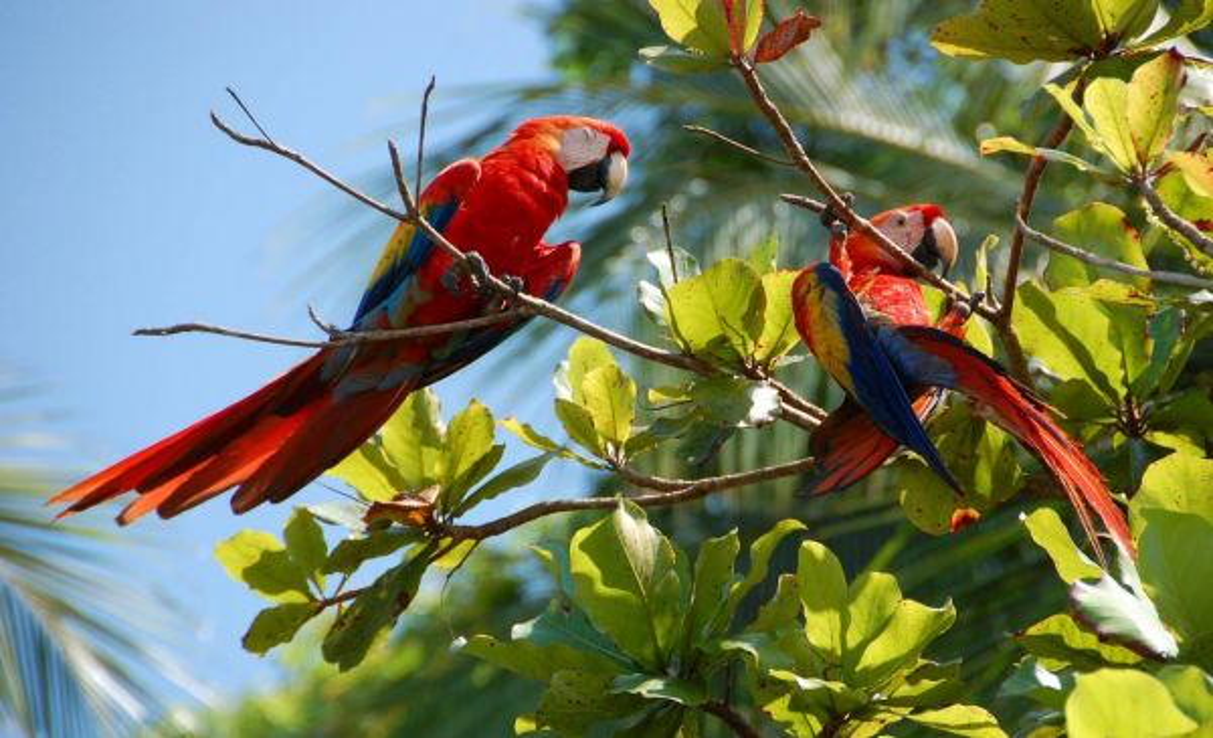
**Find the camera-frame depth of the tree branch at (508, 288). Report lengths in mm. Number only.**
2983

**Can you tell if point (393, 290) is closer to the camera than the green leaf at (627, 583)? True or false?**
false

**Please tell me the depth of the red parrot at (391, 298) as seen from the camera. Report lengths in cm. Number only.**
384.1

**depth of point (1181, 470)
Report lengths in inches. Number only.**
96.0

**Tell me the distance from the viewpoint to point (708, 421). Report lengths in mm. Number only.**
2894

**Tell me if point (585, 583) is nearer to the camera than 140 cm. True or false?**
false

